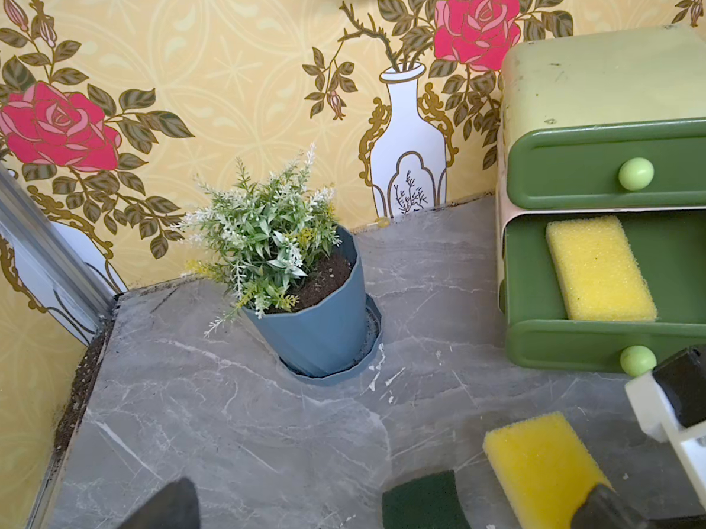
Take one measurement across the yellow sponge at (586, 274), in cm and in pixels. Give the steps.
Physical span ≈ 6.4 cm
Edge pixels: (558, 283), (636, 261)
Apparent span = √((636 − 558)² + (283 − 261)²) = 81 px
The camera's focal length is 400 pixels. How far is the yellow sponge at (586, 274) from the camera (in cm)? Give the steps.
Depth = focal length × physical span / apparent span = 400 × 6.4 / 81 = 31.6 cm
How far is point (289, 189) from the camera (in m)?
0.360
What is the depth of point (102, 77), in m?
0.466
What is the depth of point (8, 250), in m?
0.507
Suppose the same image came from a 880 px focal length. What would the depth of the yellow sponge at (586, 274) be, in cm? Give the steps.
Depth = focal length × physical span / apparent span = 880 × 6.4 / 81 = 69.5 cm
